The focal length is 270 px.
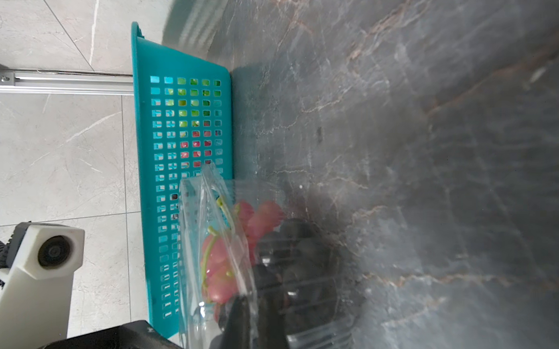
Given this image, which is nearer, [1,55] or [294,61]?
[294,61]

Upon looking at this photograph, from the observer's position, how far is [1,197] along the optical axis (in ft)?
1.684

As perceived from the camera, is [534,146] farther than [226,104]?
No

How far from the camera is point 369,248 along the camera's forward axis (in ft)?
0.408

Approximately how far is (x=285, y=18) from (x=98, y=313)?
70.2 centimetres

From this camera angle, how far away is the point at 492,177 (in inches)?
3.08

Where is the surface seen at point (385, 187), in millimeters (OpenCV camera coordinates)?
(42, 5, 113)

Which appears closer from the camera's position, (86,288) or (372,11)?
(372,11)

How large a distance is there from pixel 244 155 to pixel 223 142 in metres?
0.040

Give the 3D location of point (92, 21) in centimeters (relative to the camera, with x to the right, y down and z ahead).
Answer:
(-26.9, -20.6, 35.4)

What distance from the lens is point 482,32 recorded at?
0.076 m

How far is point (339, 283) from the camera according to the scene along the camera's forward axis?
0.474 ft

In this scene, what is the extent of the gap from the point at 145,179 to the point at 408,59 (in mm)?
250

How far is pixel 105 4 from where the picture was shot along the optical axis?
32.1 centimetres

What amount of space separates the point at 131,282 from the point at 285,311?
2.005 ft

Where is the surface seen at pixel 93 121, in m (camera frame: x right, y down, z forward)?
(-0.422, -0.112, 0.571)

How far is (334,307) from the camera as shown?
0.146 m

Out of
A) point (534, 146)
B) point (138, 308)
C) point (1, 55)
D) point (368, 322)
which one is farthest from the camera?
point (138, 308)

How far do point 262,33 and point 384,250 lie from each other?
179 mm

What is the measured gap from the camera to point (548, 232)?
0.228 feet

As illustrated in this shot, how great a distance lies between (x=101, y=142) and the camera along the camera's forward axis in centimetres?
57.9

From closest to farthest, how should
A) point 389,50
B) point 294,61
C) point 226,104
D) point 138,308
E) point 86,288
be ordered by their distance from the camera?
point 389,50, point 294,61, point 226,104, point 86,288, point 138,308

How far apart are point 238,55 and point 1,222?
24.27 inches
